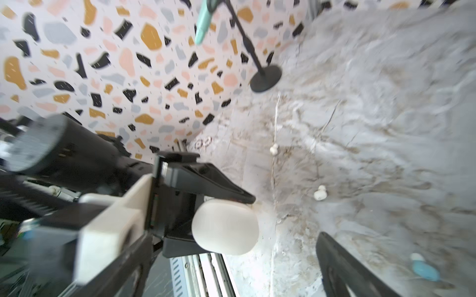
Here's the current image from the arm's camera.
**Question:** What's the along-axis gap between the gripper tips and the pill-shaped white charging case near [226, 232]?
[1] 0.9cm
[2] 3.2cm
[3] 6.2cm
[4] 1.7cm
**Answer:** 2

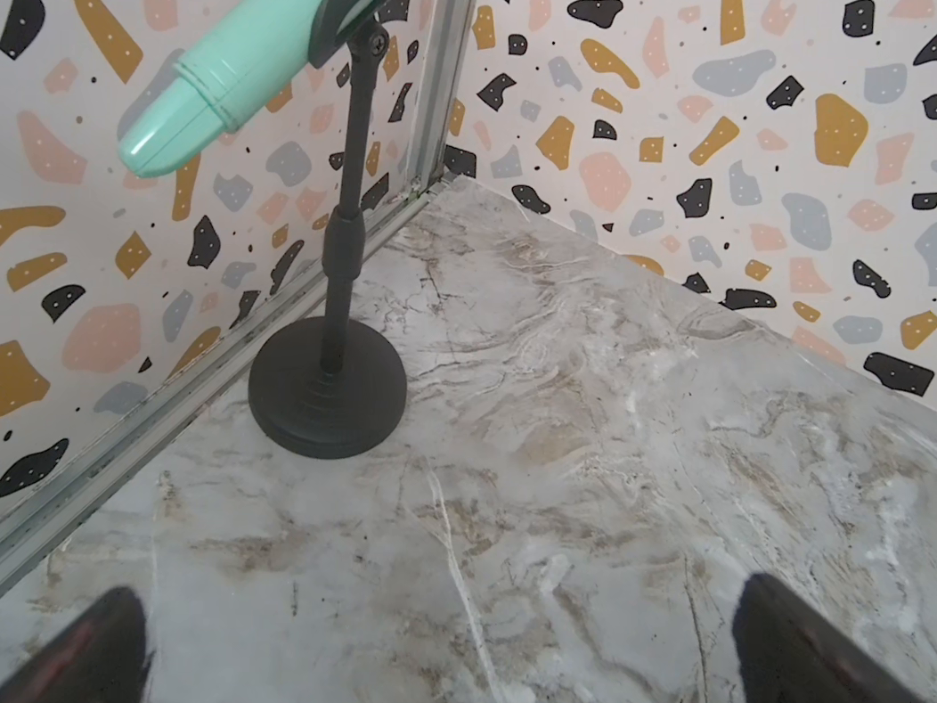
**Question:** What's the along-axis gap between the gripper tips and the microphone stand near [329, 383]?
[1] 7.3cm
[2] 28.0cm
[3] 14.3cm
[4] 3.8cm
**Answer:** 2

